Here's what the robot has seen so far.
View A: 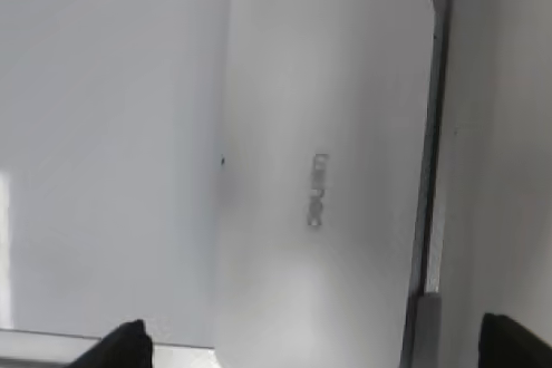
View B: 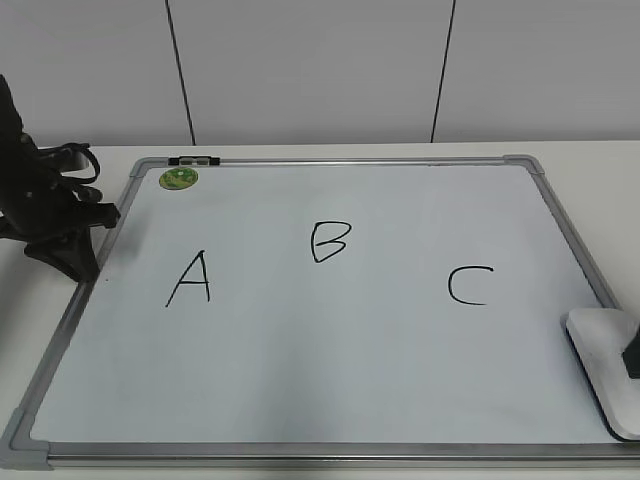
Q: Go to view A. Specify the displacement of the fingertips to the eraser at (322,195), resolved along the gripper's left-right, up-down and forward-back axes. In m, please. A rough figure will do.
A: right 0.00 metres / up 0.01 metres / forward 0.07 metres
